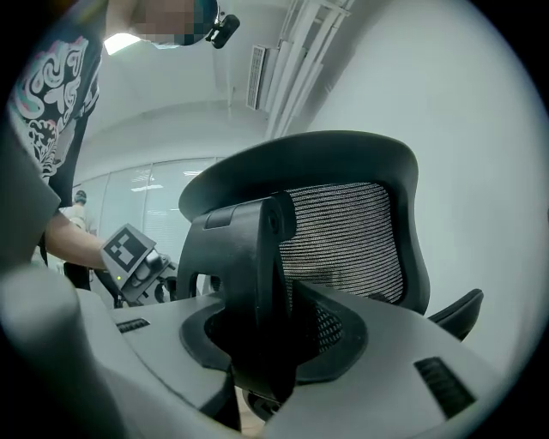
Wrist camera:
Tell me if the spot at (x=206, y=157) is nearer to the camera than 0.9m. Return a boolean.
False
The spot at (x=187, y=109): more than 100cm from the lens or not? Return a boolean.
True
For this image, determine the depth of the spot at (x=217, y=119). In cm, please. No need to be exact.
191cm.
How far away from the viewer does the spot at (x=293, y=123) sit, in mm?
2233mm.
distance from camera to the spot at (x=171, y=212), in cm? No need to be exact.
154cm.
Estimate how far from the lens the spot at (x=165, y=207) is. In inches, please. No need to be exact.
60in.
